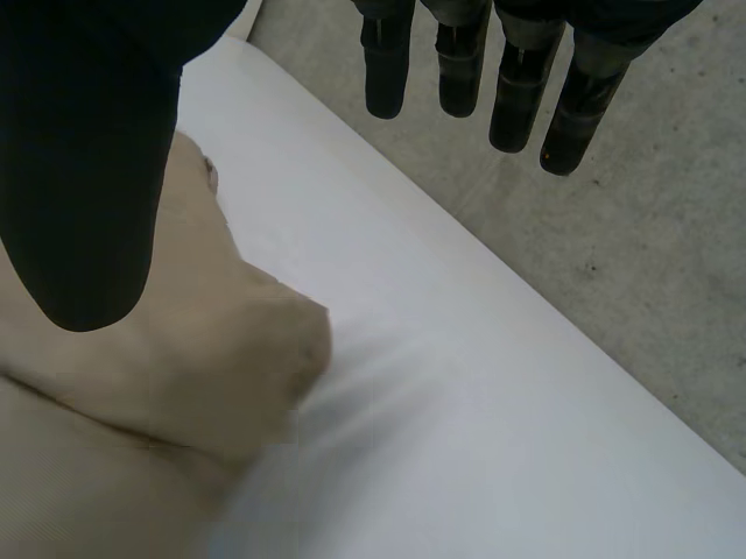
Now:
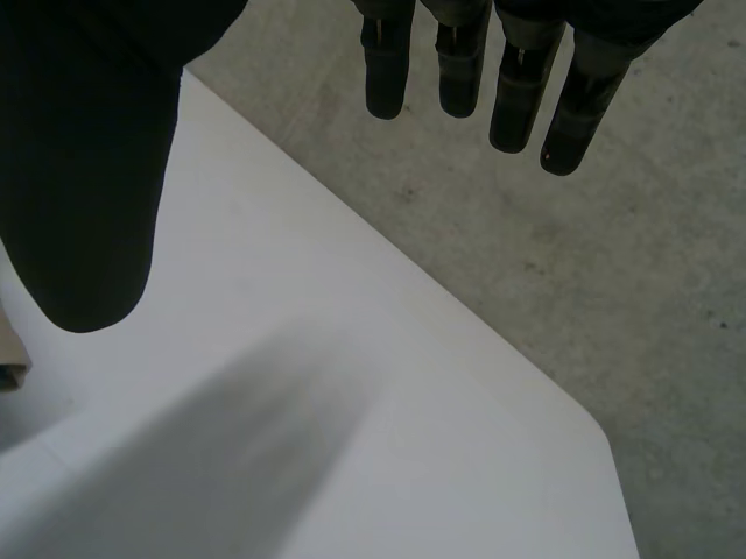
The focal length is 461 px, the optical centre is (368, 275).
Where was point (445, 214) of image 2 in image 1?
[635, 294]
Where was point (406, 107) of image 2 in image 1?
[593, 180]
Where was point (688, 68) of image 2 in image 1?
out of view
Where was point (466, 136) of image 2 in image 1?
[666, 213]
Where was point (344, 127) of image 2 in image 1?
[523, 200]
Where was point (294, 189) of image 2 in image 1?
[473, 261]
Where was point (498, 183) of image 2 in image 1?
[704, 264]
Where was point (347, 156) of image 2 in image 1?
[525, 228]
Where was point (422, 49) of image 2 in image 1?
[617, 123]
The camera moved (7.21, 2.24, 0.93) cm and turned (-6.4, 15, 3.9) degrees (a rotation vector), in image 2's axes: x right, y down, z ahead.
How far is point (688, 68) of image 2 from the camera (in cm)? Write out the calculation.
Same point in image 1: out of view, so can't triangulate
Depth ≈ 52.7 cm
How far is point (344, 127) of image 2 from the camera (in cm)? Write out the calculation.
Same point in image 1: (523, 200)
Lens distortion: small
Corrected for the turn = (523, 200) rotated by (6.4, -15, -3.9) degrees = (392, 145)
Shift in x = 392 − 344 = 48 px
Pixels from centre = 392 − 368 = 24 px
Depth = (focal length × move right − pixels from centre × move ahead) ÷ shift = (461 × 7.21 − 24 × 0.93) ÷ 48 = (3323.81 − 22.32) ÷ 48 = 3301.49 ÷ 48 = 68.8 cm
